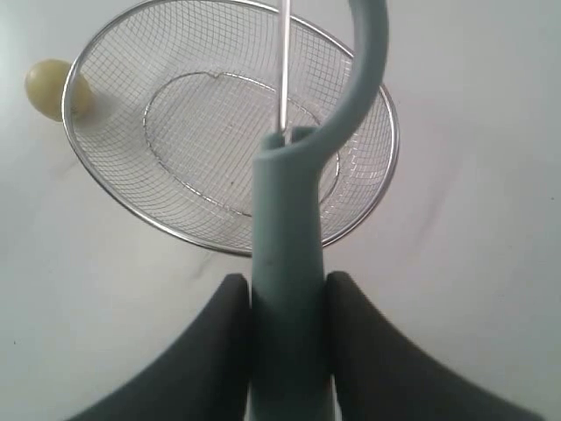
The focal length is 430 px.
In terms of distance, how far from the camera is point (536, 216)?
0.358 m

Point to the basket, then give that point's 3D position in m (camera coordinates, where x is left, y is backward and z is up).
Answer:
(115, 71), at (0.168, -0.444, 0.122)

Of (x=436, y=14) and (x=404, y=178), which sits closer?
(x=404, y=178)

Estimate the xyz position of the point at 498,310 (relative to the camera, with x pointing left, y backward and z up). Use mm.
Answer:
(-169, -338, -92)

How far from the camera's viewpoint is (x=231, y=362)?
0.292 ft

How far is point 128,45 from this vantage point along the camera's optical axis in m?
0.445

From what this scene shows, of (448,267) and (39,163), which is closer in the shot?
(448,267)

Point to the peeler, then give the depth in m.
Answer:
(288,211), 0.116 m

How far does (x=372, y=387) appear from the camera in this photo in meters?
0.067

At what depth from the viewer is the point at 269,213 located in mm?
117

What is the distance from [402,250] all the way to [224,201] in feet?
0.541

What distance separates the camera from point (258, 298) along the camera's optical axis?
0.382ft

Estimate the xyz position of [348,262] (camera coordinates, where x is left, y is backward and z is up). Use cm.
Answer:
(-5.9, -36.8, -6.1)

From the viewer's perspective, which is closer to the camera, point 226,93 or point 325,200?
point 325,200

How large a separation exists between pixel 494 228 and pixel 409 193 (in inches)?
2.87

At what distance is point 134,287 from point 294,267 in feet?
1.031

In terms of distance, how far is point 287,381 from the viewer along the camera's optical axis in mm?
111

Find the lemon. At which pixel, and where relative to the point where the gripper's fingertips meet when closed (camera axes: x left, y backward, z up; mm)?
[48,88], offset (223, -297, 133)

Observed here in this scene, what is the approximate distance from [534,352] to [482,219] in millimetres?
106

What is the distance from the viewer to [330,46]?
1.281 feet
